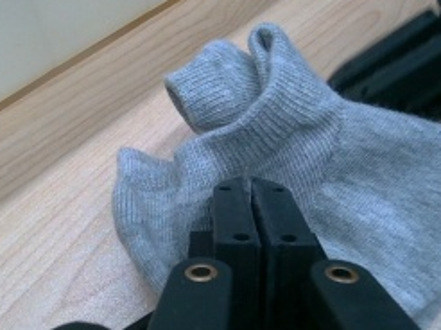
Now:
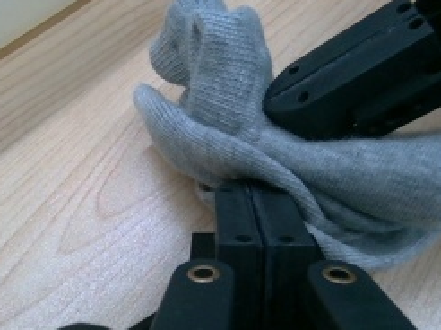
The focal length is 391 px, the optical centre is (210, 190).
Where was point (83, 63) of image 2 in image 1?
[146, 72]
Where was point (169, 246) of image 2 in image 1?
hidden
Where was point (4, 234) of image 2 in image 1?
[87, 216]
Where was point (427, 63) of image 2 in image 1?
moved
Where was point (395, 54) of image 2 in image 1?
moved
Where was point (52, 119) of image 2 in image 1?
[123, 119]
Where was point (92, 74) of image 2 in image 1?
[155, 81]
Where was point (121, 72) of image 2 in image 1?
hidden
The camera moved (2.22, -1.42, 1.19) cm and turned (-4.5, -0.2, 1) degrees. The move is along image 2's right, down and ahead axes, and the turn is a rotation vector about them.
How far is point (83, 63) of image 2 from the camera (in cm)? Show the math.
Match in image 1: (146, 72)
Lens distortion: small
With the camera's turn undone = (146, 72) rotated by (4.5, 0.2, -1) degrees = (143, 39)
Disparity in x = 143 − 83 = 60 px
Pixels from centre = 143 − 210 = -67 px
Depth = (focal length × move right − pixels from centre × move ahead) ÷ disparity = (391 × 2.22 − (-67) × 1.19) ÷ 60 = (868.02 − (-79.73)) ÷ 60 = 947.75 ÷ 60 = 15.8 cm
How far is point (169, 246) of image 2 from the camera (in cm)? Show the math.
Match in image 1: hidden, so can't triangulate
Depth ≈ 11.5 cm
